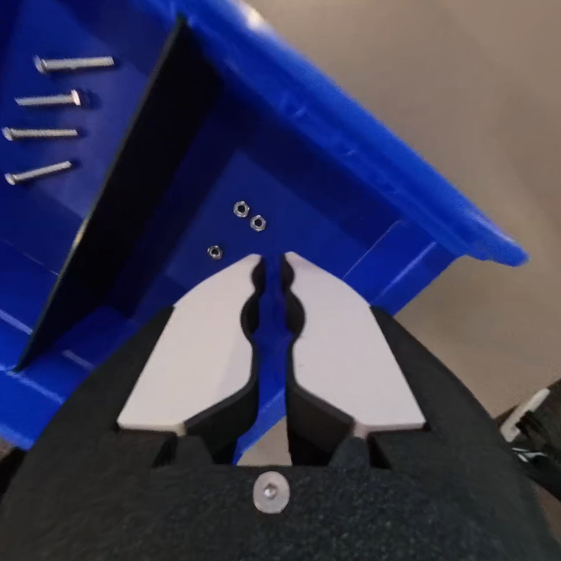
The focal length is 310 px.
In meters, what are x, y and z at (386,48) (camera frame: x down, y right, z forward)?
(-0.122, 0.056, 0.162)

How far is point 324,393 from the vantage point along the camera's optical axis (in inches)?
2.72

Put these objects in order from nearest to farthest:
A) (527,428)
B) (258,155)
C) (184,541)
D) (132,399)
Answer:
1. (184,541)
2. (132,399)
3. (258,155)
4. (527,428)

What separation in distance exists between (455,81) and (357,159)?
0.322 feet

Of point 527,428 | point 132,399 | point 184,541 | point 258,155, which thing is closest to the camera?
point 184,541

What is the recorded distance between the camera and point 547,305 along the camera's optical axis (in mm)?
208

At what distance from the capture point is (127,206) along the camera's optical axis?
0.16 meters

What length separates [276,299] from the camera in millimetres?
223

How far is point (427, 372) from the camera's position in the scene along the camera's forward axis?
0.07 metres

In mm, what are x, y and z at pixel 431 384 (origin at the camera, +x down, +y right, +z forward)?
(24, 35, 72)

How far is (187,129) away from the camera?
0.545 ft

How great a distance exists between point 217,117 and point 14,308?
6.96 inches

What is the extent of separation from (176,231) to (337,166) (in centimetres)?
11.4

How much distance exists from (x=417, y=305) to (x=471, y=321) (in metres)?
0.04

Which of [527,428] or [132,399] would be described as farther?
[527,428]

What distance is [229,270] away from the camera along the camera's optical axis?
0.370ft

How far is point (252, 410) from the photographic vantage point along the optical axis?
0.244 feet

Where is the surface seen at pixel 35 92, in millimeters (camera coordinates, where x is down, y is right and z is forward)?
(-113, -148, 183)

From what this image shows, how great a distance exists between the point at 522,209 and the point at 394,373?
0.575ft

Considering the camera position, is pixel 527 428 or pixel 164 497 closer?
pixel 164 497

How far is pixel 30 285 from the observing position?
21.2 cm

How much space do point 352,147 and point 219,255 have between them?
123 millimetres
